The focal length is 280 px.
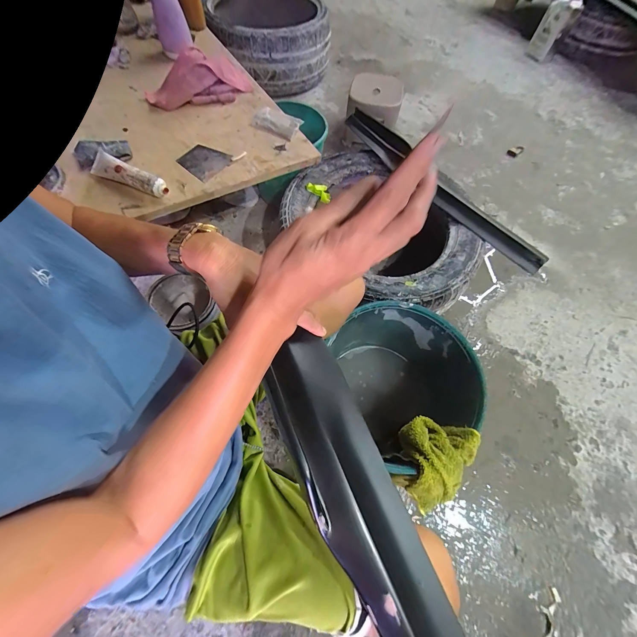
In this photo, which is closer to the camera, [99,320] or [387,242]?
[387,242]

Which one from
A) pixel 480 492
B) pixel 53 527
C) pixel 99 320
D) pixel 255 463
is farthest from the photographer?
pixel 480 492

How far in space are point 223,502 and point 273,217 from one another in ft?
3.12

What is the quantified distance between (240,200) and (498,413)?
1113 millimetres

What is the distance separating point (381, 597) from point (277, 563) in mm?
114

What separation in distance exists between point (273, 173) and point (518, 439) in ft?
3.07

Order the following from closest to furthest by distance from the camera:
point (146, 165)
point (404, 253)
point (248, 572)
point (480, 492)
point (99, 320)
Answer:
point (99, 320) → point (248, 572) → point (146, 165) → point (480, 492) → point (404, 253)

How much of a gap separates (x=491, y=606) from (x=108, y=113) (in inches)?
56.44

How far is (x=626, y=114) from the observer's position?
62.51 inches

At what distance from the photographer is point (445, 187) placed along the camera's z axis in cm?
86.8

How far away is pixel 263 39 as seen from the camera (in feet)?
4.04

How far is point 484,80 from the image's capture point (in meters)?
1.65

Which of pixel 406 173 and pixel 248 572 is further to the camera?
pixel 248 572

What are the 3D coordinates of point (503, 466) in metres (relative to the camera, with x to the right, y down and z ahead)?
(0.485, 0.389, 0.738)

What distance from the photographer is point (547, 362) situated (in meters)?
0.87

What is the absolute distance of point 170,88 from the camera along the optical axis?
2.291 feet

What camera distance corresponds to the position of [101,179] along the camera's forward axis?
57.4cm

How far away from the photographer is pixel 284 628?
583 millimetres

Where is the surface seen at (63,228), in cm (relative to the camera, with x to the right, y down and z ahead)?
(-23.7, -8.4, 26.1)

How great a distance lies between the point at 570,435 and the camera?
30.83 inches

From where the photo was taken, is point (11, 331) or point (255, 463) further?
point (255, 463)

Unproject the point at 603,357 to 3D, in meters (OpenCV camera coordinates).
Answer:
(0.908, 0.123, 0.894)

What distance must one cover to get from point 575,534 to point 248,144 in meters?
1.22
